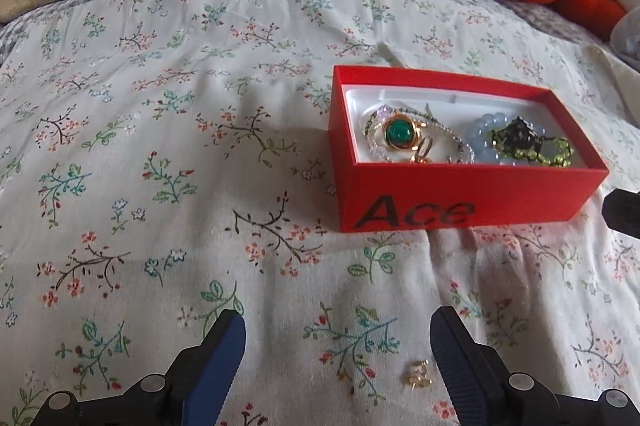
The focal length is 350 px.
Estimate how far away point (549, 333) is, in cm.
16.4
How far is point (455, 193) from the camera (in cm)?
18.1
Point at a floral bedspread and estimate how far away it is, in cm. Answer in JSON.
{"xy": [148, 164], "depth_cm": 20.4}
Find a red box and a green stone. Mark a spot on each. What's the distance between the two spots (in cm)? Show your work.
Red box: at (380, 196), depth ≈ 17.7 cm
Green stone: at (400, 133), depth ≈ 19.1 cm
Offset in the image plane ≈ 4.0 cm
Depth offset = 19.1 − 17.7 = 1.4 cm
Straight-line distance = √(offset in the image plane² + depth offset²) = √(4.0² + 1.4²) = 4.2 cm
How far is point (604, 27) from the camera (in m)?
0.572
